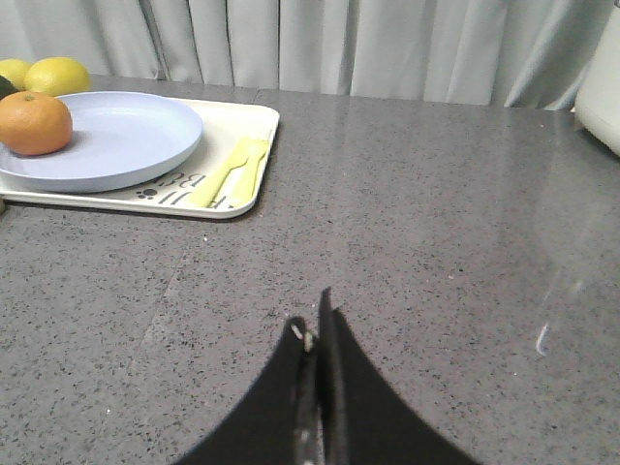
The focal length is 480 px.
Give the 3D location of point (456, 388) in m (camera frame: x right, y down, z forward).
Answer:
(0.096, 0.107, 0.306)

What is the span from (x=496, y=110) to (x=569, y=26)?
0.14 metres

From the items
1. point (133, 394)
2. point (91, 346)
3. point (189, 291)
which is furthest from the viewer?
point (189, 291)

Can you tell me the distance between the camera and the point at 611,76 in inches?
22.90

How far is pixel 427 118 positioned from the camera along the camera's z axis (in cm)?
68.6

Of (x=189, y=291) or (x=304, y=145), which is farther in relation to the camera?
(x=304, y=145)

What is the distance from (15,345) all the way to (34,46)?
0.61m

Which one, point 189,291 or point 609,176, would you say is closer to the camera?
point 189,291

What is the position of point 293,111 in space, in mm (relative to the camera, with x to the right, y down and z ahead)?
(-20, -156, 678)

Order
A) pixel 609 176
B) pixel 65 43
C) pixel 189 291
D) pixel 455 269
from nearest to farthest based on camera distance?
pixel 189 291 → pixel 455 269 → pixel 609 176 → pixel 65 43

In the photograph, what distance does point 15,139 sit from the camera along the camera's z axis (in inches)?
19.18

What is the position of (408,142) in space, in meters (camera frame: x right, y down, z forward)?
(0.130, -0.101, 0.613)

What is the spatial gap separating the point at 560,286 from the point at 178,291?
1.008 feet

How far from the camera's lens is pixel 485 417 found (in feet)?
0.95

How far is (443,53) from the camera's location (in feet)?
2.32

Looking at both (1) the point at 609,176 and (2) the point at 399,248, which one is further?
(1) the point at 609,176

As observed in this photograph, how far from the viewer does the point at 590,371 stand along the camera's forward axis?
0.33 m

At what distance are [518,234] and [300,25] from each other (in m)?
0.44

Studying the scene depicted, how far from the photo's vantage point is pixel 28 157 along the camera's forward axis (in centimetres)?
52.0

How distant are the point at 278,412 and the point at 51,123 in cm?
51.2

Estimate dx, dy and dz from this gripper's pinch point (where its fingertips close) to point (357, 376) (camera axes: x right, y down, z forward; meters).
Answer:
(0.006, -0.005, -0.032)

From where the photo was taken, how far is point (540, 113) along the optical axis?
727mm

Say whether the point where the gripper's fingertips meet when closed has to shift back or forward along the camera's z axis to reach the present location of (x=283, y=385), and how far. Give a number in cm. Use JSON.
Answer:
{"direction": "back", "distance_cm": 3.5}

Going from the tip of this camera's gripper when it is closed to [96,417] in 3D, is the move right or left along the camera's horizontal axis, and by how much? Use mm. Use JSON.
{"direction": "left", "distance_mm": 124}

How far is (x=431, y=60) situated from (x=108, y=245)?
54.0 cm

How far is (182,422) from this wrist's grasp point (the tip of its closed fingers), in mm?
195

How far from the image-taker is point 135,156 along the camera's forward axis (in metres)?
0.54
